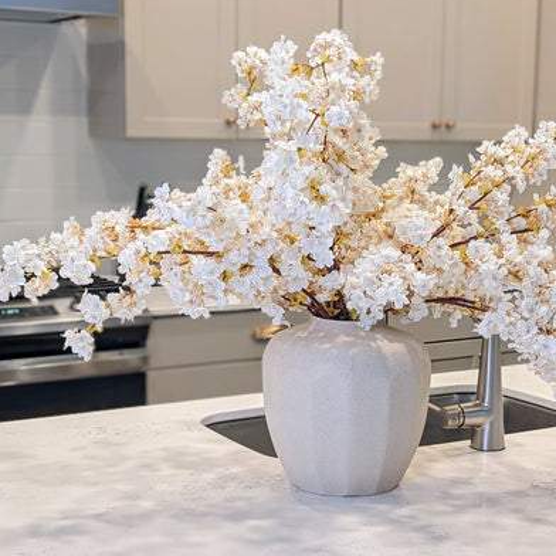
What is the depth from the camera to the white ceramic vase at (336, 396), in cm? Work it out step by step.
Edges: (343, 320), (343, 497)
Physical span parallel to the image plane ≈ 25.5 cm
Apparent span = 497 - 320 = 177 px
Focal length ≈ 1100 px
Distance from the camera = focal length * physical span / apparent span = 1100 * 25.5 / 177 = 158.5 cm
